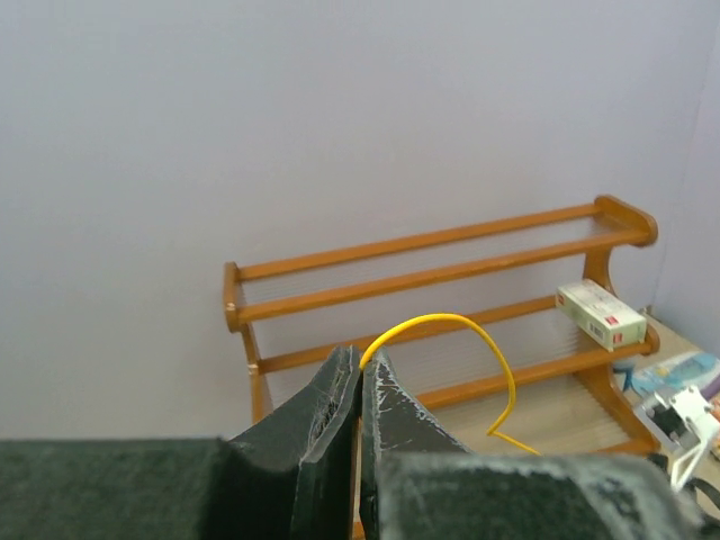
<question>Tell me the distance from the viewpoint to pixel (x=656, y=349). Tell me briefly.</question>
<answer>Judging by eye, pixel (x=656, y=349) is 569 mm from the camera.</answer>
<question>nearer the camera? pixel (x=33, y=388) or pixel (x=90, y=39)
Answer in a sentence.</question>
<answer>Of the two, pixel (x=33, y=388) and pixel (x=90, y=39), the one nearest the camera is pixel (x=90, y=39).</answer>
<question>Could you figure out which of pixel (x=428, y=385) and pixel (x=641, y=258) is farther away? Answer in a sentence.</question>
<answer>Between pixel (x=428, y=385) and pixel (x=641, y=258), the one lying at greater depth is pixel (x=641, y=258).</answer>
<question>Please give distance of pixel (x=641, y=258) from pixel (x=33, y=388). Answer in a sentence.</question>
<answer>A straight line from pixel (x=641, y=258) to pixel (x=33, y=388) would be 955 mm long.</answer>
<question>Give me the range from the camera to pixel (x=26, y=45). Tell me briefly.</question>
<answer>Measured from the camera, pixel (x=26, y=45) is 455 mm away.</answer>
